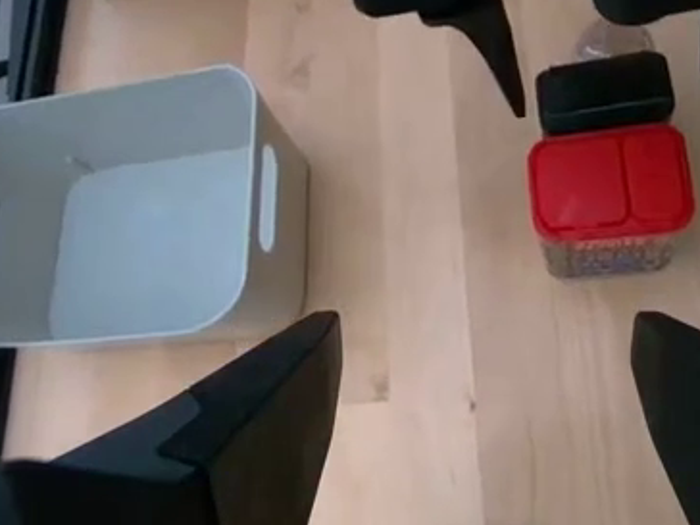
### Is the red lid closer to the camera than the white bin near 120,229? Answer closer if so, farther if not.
closer

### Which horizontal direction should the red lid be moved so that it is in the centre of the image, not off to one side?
left

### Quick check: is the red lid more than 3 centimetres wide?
yes

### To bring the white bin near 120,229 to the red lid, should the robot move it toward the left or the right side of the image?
right

